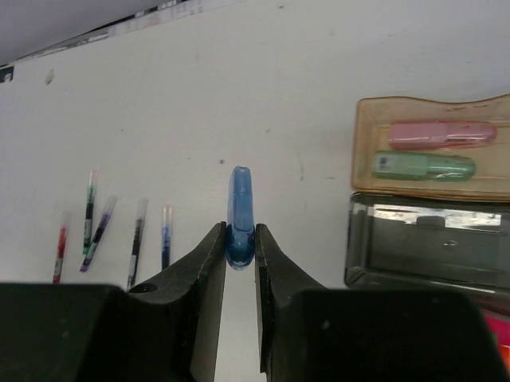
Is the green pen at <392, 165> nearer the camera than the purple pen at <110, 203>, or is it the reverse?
the green pen
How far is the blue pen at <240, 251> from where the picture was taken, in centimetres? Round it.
roughly 14 centimetres
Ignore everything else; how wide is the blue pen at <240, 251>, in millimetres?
roughly 12 millimetres
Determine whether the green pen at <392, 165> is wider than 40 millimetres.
no
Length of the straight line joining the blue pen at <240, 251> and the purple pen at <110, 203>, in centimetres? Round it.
roughly 44 centimetres
